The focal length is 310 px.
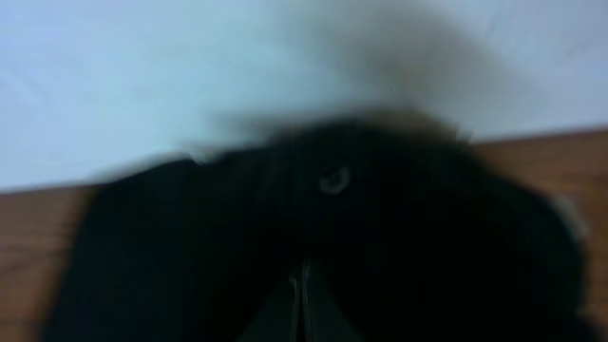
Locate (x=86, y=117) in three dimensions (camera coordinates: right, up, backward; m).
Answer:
(-0.148, 0.036, -0.211)

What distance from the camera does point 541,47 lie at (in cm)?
19.2

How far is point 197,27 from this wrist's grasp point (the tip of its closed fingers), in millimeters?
135

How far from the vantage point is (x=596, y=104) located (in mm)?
261

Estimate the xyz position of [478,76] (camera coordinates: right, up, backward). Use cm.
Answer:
(12.3, 6.4, -21.2)

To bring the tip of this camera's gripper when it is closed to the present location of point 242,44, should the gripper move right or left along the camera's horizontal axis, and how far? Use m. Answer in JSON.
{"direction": "left", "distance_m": 0.032}

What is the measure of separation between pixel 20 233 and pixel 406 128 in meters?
0.377

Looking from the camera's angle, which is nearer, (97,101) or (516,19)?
(516,19)

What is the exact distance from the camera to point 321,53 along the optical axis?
0.590ft

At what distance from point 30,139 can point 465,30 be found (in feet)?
1.002

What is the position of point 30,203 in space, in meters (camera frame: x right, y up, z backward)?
(-0.274, -0.035, -0.310)

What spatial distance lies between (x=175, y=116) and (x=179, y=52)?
61 mm

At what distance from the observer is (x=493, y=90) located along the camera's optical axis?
8.99 inches

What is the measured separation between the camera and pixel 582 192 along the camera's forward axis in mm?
286

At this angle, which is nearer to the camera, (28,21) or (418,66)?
(28,21)

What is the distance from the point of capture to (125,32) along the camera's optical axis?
155 mm

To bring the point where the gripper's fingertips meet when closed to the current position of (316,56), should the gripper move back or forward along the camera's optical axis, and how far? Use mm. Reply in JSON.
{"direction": "forward", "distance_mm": 87}

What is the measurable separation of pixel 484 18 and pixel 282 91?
0.123m

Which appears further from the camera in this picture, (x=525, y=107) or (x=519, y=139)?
(x=519, y=139)

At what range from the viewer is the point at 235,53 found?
0.570 ft

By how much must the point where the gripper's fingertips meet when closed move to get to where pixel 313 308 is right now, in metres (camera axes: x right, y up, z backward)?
(0.003, 0.005, 0.029)

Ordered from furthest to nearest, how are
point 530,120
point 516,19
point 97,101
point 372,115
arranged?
point 530,120, point 372,115, point 97,101, point 516,19

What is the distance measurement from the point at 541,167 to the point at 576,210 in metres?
0.047

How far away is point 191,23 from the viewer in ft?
0.505

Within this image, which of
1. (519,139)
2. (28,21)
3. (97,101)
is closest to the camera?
(28,21)

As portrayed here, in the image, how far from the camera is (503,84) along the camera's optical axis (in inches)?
8.76

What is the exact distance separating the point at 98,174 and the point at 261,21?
22.8 cm
